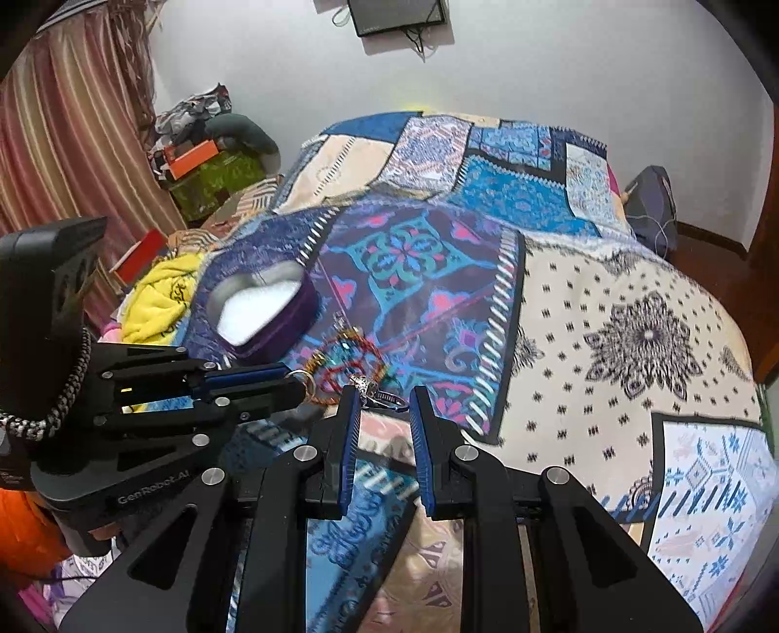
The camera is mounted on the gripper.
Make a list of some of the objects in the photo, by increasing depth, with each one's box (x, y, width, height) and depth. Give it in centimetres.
1. purple heart-shaped box: [206, 261, 112, 104], 21.6 cm
2. patchwork bedspread: [176, 112, 603, 521], 23.5 cm
3. orange box: [166, 140, 53, 40], 115.0 cm
4. green bag: [169, 150, 96, 76], 136.0 cm

